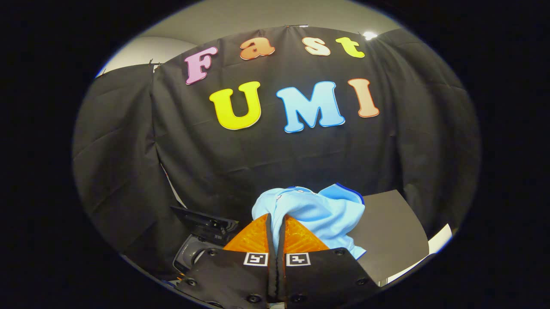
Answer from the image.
the washing machine at <202, 240> depth estimate: 48 cm
the point at <313, 103> depth (from camera): 75 cm
direct distance the point at <162, 156>–the washing machine at <202, 240>: 69 cm
